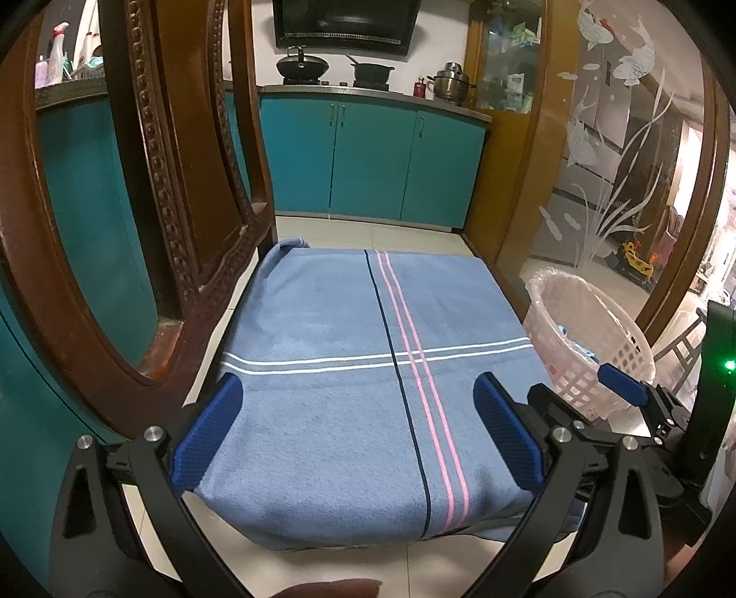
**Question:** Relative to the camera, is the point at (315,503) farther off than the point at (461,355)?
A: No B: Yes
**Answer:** A

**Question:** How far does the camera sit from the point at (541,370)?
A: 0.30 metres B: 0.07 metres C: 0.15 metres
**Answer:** A

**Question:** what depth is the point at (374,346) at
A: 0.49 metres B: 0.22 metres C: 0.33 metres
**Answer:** C

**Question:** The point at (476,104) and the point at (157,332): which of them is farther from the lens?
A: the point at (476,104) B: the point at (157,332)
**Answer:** A

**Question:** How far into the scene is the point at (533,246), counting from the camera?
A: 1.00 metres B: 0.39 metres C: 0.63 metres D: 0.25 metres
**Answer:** A

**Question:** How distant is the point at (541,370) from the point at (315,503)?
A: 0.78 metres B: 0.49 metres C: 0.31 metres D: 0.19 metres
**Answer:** C

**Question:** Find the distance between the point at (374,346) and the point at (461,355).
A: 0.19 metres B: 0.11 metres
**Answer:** B

